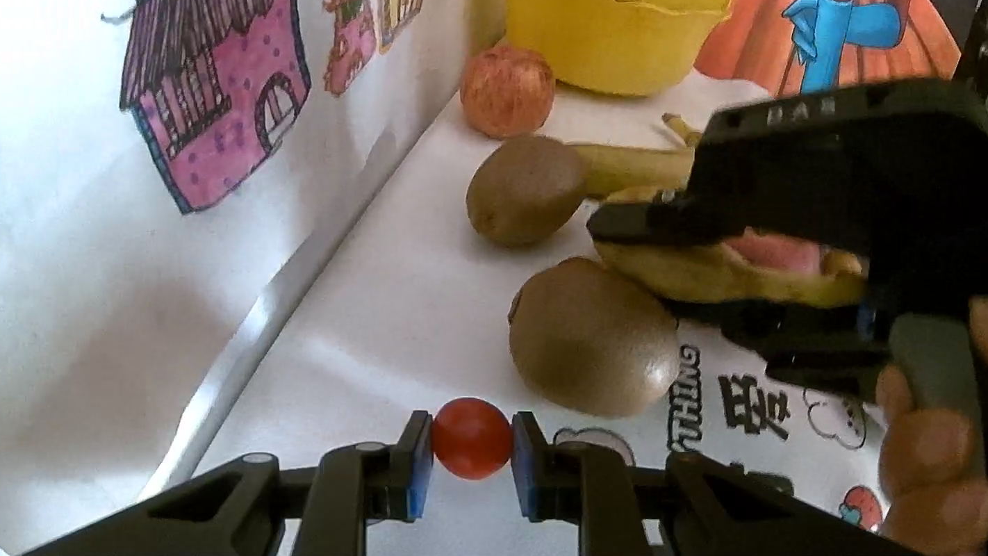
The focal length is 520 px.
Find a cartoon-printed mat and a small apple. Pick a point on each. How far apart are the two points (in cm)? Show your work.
Cartoon-printed mat: pixel (768, 409), depth ≈ 19.4 cm
Small apple: pixel (507, 93), depth ≈ 29.5 cm
Offset in the image plane ≈ 20.4 cm
Depth offset = 29.5 - 19.4 = 10.1 cm
Distance = √(offset in the image plane² + depth offset²) = √(20.4² + 10.1²) = 22.8 cm
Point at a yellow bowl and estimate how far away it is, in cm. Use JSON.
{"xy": [608, 27], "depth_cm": 31.8}
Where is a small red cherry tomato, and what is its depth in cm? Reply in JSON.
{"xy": [472, 447], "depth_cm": 13.3}
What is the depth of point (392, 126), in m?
0.273
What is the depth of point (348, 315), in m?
0.213
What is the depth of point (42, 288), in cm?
8.5
